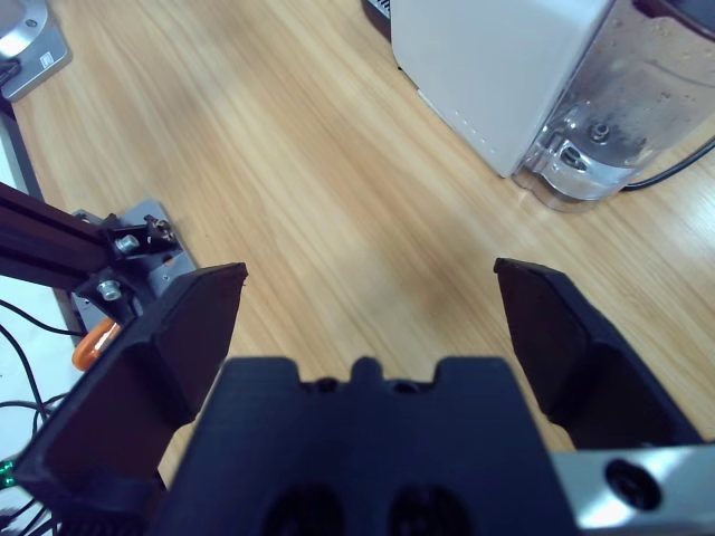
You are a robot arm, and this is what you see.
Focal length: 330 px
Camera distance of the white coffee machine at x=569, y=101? 7.9 in
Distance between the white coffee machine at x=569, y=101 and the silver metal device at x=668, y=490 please 8.9 in
